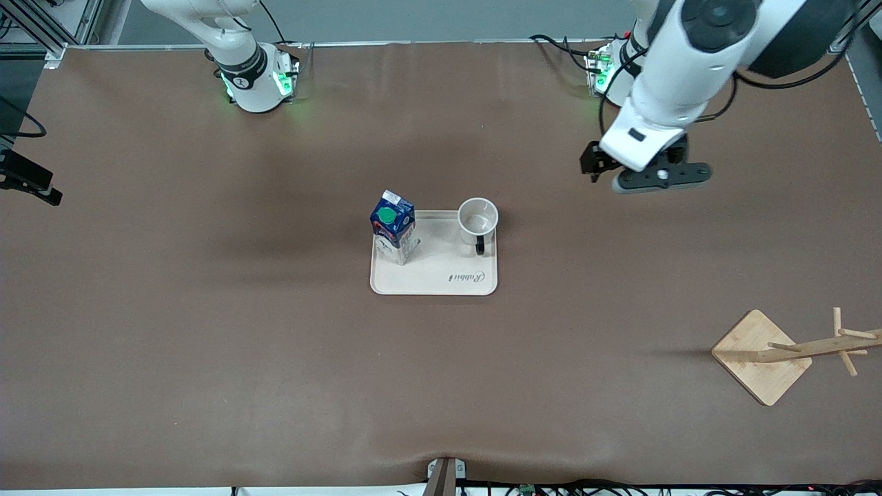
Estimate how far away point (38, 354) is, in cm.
105.8
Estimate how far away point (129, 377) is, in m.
1.037
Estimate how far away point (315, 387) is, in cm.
102.0
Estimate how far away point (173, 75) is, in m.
1.339
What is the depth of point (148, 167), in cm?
122.9
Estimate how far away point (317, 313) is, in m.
1.082
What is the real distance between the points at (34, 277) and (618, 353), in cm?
142.4
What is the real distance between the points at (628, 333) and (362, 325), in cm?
61.9
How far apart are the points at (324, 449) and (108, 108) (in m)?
1.134
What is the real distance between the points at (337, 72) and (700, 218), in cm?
106.7
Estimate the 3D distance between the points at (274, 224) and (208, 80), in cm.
52.3
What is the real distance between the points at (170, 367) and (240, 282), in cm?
24.2
